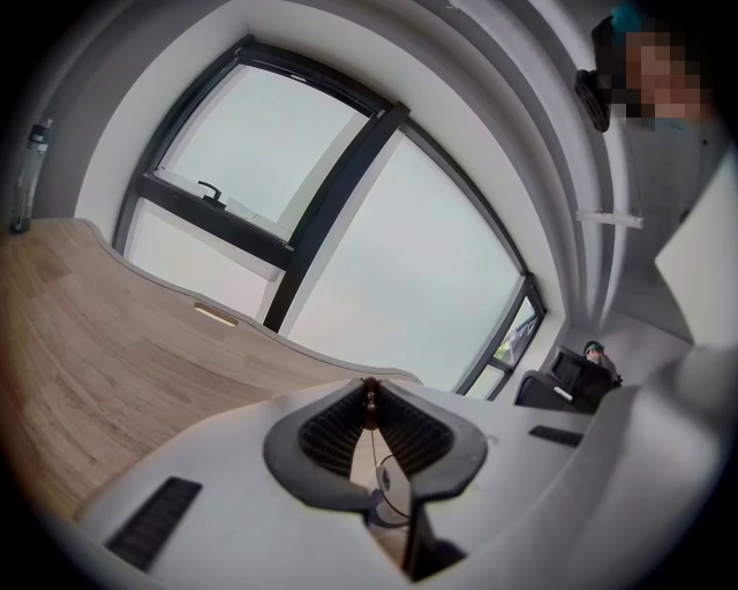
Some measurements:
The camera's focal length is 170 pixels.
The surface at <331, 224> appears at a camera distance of 25.6 inches.
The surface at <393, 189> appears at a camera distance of 31.1 inches.
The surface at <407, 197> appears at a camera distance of 32.4 inches.
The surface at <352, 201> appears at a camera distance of 29.4 inches.
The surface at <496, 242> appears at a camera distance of 43.5 inches.
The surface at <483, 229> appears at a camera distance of 40.7 inches.
